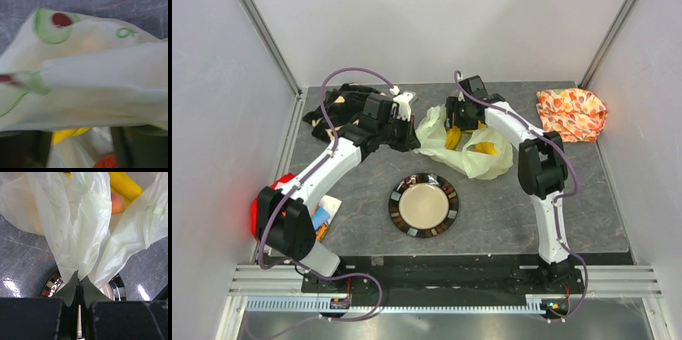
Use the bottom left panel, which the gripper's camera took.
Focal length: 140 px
In this picture, how far from the camera is the point at (115, 280)?
Answer: Depth: 350 mm.
What depth does the camera see the point at (125, 279) at?
Answer: Somewhere near 390 mm.
What is the distance between the point at (131, 197) and the point at (115, 280), measured point to point?
Answer: They're about 206 mm apart.
